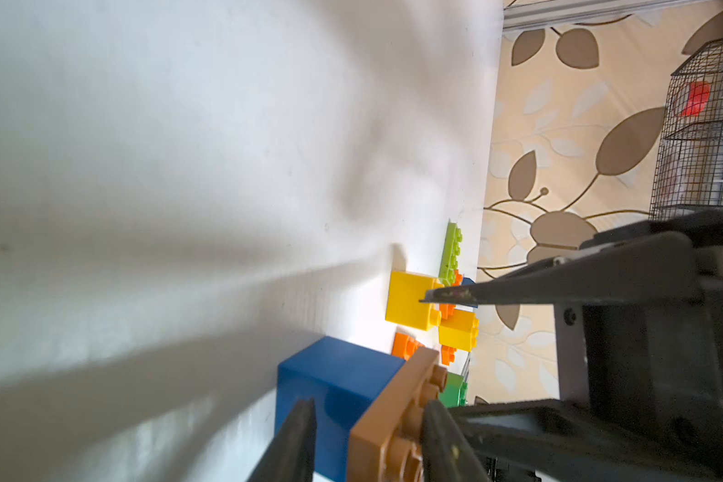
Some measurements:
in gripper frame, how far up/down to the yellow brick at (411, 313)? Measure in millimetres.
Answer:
down: 38mm
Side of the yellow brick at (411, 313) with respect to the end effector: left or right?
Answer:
right
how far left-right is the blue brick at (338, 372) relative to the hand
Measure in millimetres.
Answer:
left: 11mm
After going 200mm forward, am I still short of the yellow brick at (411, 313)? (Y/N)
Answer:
N
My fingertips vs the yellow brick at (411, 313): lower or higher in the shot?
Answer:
lower
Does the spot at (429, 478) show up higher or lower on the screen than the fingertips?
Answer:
lower
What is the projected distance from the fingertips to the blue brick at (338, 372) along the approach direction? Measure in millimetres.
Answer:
16mm
